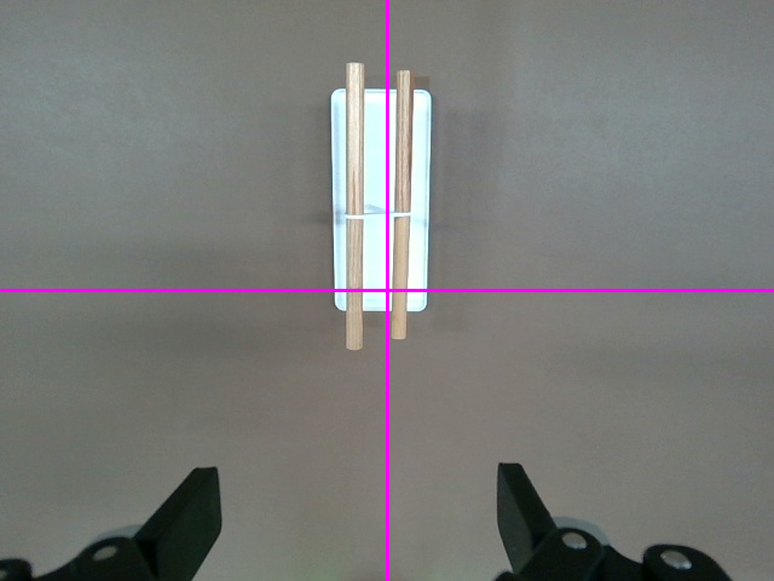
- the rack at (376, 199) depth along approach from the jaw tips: 36.2 centimeters
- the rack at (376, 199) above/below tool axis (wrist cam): 13.7 centimeters up
